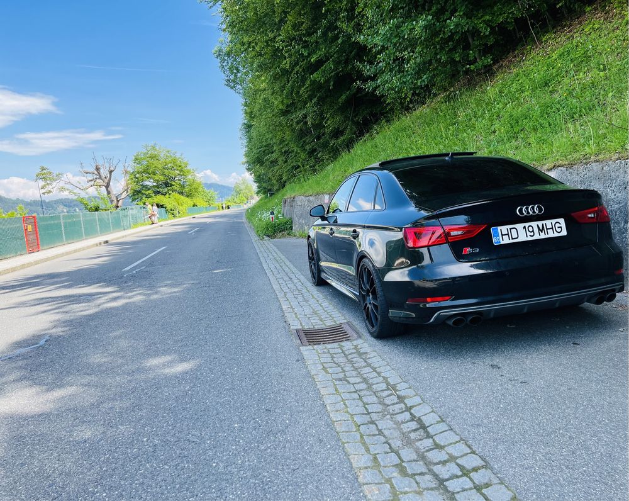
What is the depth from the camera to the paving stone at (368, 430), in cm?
257.7
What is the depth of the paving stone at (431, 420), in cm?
261.1
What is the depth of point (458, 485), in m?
2.014
